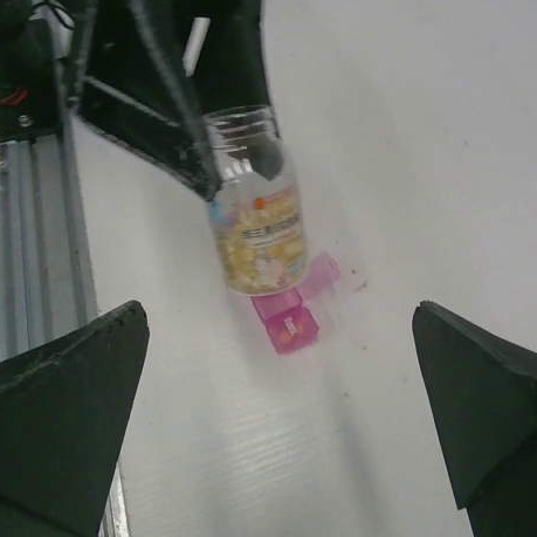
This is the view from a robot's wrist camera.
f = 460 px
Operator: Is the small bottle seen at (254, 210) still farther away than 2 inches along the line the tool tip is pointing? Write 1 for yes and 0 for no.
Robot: 1
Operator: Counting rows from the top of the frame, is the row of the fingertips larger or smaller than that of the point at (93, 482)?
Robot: smaller
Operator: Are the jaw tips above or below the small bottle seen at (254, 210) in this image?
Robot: below
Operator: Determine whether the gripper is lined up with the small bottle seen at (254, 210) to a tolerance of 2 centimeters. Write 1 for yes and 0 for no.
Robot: 0
